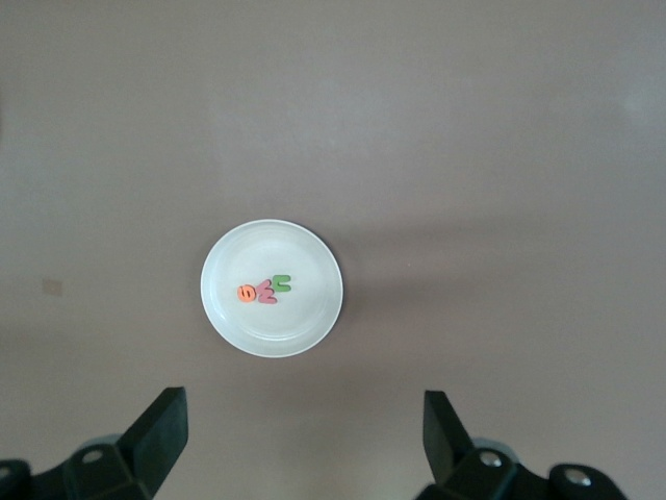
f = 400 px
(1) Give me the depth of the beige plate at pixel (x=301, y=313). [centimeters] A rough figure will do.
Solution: 58
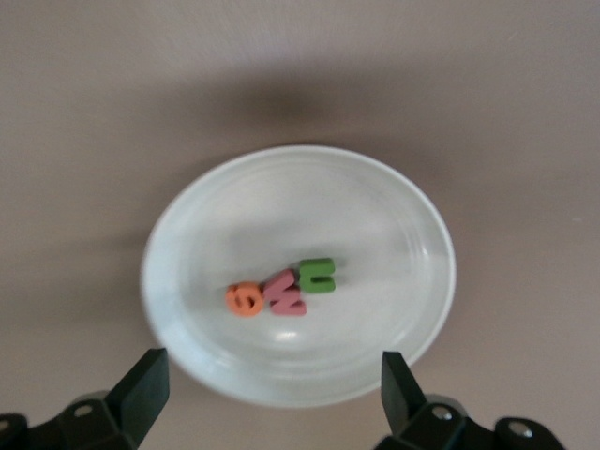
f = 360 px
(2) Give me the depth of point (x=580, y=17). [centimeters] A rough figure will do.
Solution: 20
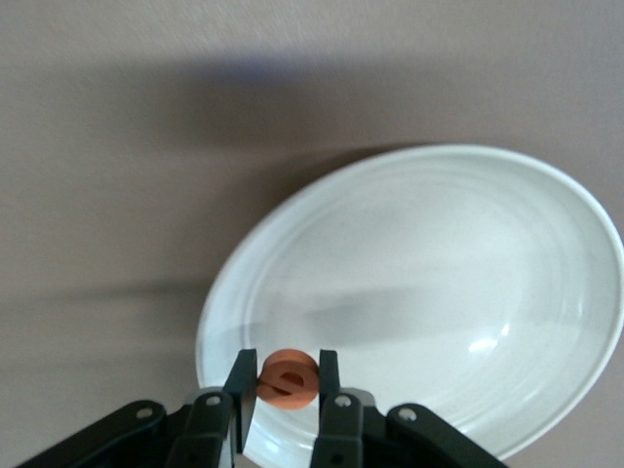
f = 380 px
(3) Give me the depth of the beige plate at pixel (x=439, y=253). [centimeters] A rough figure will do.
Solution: 17
